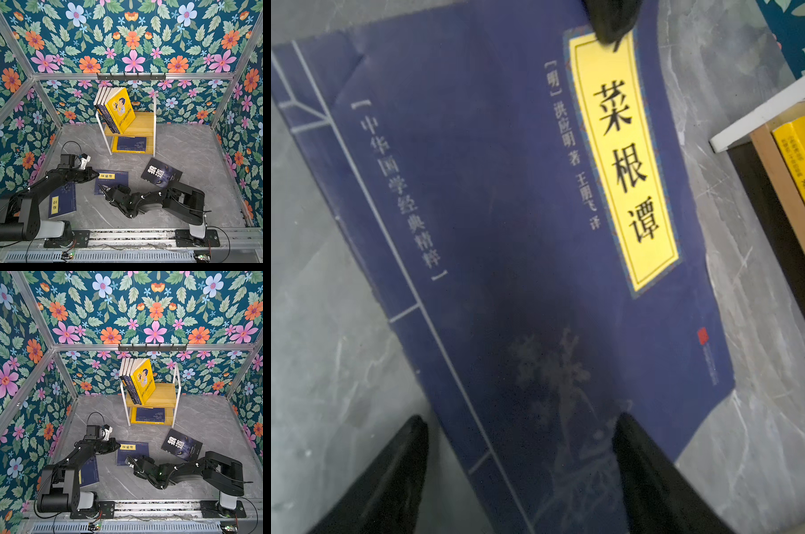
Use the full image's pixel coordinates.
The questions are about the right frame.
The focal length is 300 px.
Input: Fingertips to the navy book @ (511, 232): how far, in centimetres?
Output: 6.0
